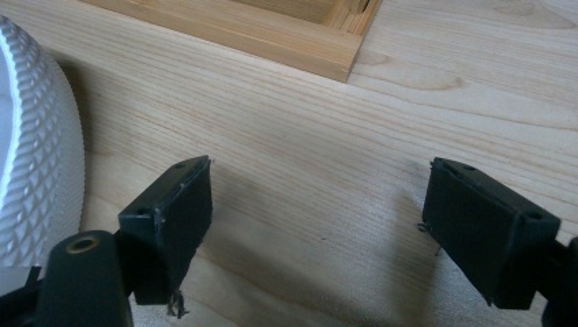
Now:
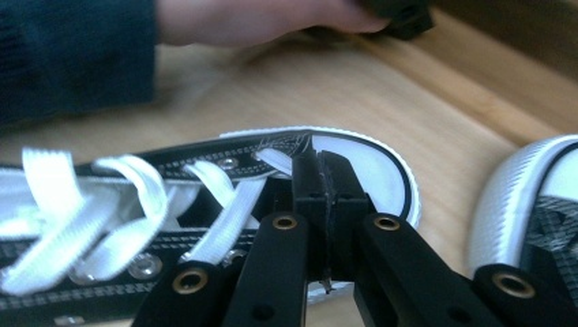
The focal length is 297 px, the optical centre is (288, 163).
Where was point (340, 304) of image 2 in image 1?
out of view
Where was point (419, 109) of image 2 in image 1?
[70, 29]
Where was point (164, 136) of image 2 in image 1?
out of view
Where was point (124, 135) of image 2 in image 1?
out of view
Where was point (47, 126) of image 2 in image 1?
out of view
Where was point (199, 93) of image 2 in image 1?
out of view
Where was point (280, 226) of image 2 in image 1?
on the gripper
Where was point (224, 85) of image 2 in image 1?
out of view
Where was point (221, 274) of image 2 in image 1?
on the gripper
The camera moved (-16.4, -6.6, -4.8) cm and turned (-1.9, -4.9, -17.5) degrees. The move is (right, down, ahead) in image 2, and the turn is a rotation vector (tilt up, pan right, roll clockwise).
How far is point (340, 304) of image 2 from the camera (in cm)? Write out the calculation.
Match in image 1: out of view, so can't triangulate
Depth by eye ~ 14.6 cm
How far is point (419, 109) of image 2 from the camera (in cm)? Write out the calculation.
Match in image 1: (70, 29)
Lens distortion: small
Corrected for the turn = (70, 29) rotated by (1.9, 4.9, 17.5) degrees = (152, -30)
Parallax in x = 152 - 419 = -267 px
Pixels from centre = 152 - 288 = -136 px
Depth = (focal length * move right - pixels from centre * move ahead) / parallax = (297 * (-16.4) - (-136) * (-4.8)) / (-267) = (-4870.8 - 652.8) / (-267) = -5523.6 / (-267) = 20.7 cm
